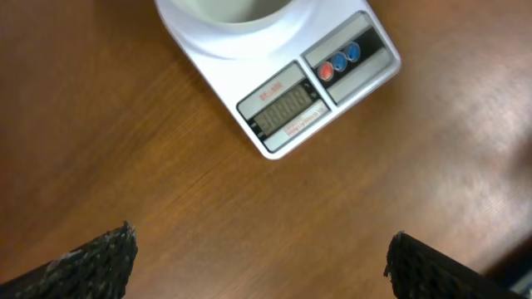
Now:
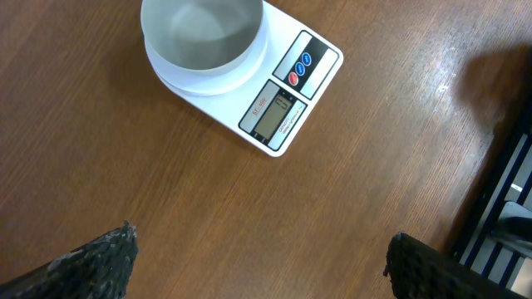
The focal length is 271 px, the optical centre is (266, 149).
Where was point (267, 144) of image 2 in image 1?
[263, 140]
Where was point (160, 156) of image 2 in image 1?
[132, 107]
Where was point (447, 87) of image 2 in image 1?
[506, 147]
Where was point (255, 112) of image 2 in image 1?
[263, 96]
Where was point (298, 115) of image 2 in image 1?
[315, 118]
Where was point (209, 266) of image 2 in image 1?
[150, 252]
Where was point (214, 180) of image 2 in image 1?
[187, 159]
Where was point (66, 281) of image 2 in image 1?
on the gripper
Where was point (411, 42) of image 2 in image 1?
[488, 76]
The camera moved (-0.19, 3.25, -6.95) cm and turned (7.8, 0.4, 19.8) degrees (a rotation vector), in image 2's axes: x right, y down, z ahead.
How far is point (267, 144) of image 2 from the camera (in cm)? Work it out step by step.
Same point in image 1: (263, 140)
Lens distortion: small
Without the rotation = (263, 140) rotated by (-7.8, -0.4, -19.8) degrees = (265, 178)
Disparity in y = 178 - 144 = 34 px
Pixels from centre = 178 - 149 = 29 px
Depth = (focal length * move down - pixels from centre * move ahead) / disparity = (271 * 3.25 - 29 * (-6.95)) / 34 = (880.75 - (-201.55)) / 34 = 1082.3 / 34 = 31.8 cm
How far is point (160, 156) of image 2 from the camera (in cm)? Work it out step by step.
Same point in image 1: (132, 107)
Lens distortion: small
Without the rotation = (132, 107) rotated by (-7.8, -0.4, -19.8) degrees = (130, 192)
Disparity in y = 192 - 156 = 36 px
Pixels from centre = 192 - 149 = 43 px
Depth = (focal length * move down - pixels from centre * move ahead) / disparity = (271 * 3.25 - 43 * (-6.95)) / 36 = (880.75 - (-298.85)) / 36 = 1179.6 / 36 = 32.8 cm
